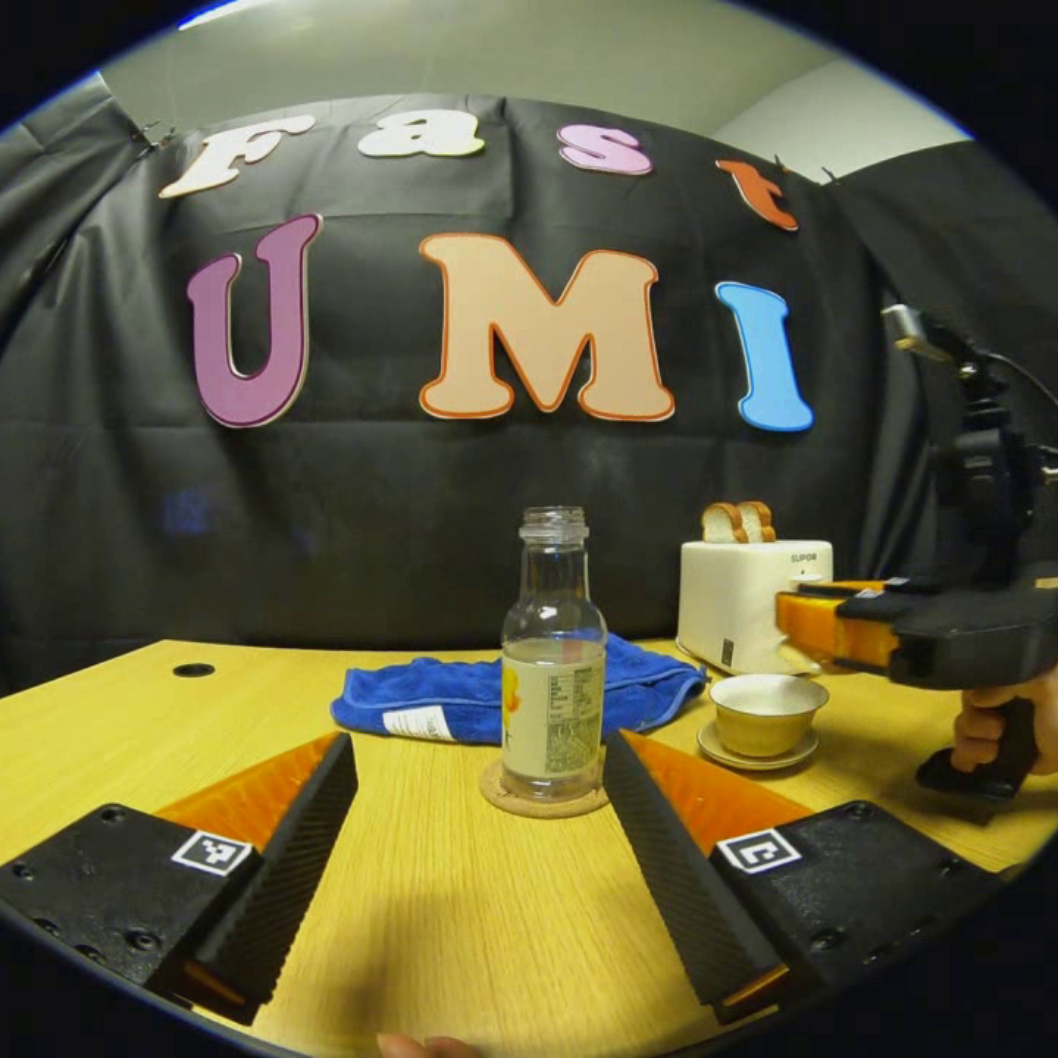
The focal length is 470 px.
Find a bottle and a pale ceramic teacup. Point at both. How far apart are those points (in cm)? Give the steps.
Bottle: pixel (556, 622), depth ≈ 25.8 cm
Pale ceramic teacup: pixel (770, 703), depth ≈ 28.3 cm
Offset in the image plane ≈ 19.6 cm
Depth offset = 28.3 - 25.8 = 2.5 cm
Total distance = √(offset in the image plane² + depth offset²) = √(19.6² + 2.5²) = 19.8 cm
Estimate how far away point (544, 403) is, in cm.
58.3
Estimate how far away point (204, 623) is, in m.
0.622
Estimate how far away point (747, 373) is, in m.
0.601
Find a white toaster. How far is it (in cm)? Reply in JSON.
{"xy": [738, 575], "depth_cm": 43.6}
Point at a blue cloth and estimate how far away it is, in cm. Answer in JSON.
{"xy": [653, 681], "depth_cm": 39.1}
